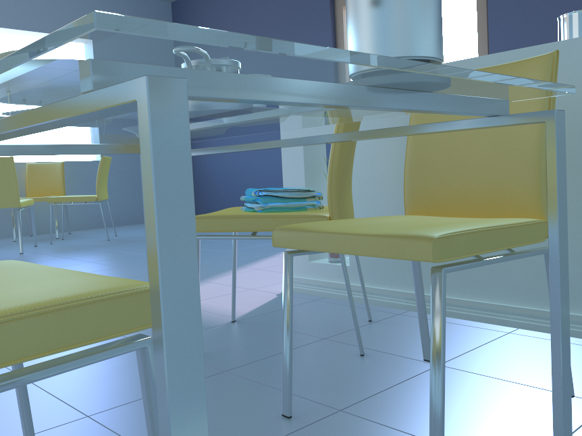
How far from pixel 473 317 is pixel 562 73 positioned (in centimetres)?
76

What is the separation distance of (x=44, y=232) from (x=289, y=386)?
539 cm

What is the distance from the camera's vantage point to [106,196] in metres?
5.14

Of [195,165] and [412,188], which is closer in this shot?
[412,188]

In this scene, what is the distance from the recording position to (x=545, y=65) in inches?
45.7

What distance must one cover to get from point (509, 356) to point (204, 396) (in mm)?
1229

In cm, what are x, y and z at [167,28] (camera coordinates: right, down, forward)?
(-8, -13, 41)

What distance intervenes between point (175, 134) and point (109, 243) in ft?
15.0

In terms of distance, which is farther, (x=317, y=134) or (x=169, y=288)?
(x=317, y=134)

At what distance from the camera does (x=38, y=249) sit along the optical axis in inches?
181

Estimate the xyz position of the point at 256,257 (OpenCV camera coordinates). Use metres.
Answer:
(-0.20, 0.23, 3.51)

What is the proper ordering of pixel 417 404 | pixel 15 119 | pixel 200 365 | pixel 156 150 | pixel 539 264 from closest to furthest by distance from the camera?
pixel 156 150, pixel 200 365, pixel 15 119, pixel 417 404, pixel 539 264

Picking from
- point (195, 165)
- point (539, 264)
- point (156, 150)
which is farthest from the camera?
point (195, 165)

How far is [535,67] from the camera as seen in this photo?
1180mm

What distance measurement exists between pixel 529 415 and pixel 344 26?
14.5ft

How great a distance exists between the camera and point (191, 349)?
43 cm

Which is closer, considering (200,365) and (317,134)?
(200,365)

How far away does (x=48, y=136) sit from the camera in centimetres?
119

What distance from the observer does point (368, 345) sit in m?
1.65

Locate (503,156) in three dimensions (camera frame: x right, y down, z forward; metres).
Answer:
(0.43, -0.13, 1.21)

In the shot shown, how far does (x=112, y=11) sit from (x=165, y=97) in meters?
6.62

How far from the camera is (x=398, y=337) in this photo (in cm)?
170

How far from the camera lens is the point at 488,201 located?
124 cm
